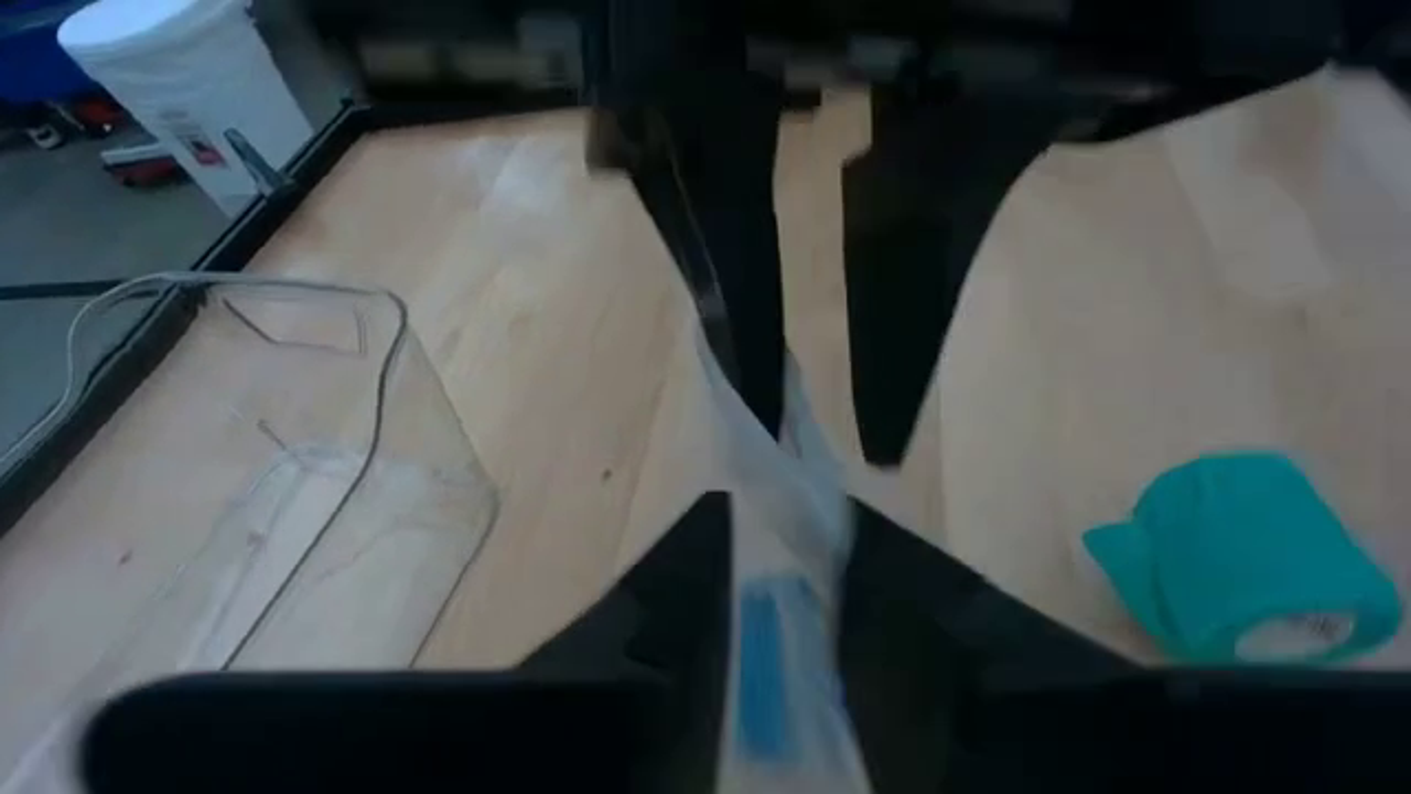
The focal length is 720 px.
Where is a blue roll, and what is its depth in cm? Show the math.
Location: (1246, 581)
Opposite edges: (1163, 643), (1332, 512)
Span in the image = sqrt((1332 - 1163)^2 + (643 - 512)^2) = 214 px
Actual span ≈ 6.1 cm
Depth = focal length * actual span / span in the image = 720 * 6.1 / 214 = 20.5 cm
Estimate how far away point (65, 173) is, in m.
2.960
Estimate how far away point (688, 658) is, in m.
0.060
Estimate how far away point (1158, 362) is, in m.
0.304
